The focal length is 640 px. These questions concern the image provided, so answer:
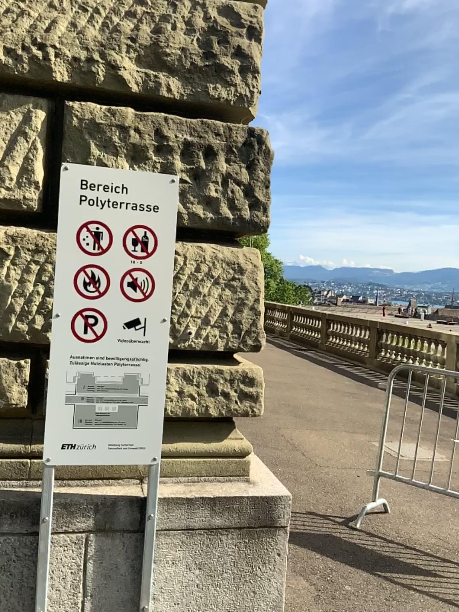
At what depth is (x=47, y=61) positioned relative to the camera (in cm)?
248

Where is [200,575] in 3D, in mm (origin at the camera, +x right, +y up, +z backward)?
(-113, -1070, -2565)

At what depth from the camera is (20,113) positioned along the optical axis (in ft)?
8.14

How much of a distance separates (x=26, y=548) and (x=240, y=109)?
189 cm

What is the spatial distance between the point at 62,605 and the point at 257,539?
78cm

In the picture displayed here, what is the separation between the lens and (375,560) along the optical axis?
3788mm

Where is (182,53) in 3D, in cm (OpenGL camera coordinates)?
(-19, 102, -257)

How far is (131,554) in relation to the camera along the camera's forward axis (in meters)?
2.51

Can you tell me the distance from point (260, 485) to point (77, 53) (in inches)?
74.0

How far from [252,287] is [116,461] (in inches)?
36.7

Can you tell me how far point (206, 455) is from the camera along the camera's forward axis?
2.72 m

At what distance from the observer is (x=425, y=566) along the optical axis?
3.76 metres

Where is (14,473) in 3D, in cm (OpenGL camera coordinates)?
(-82, -64, -250)

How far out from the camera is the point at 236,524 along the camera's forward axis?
102 inches

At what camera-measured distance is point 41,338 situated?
2578 millimetres

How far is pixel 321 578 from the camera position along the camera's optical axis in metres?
3.48
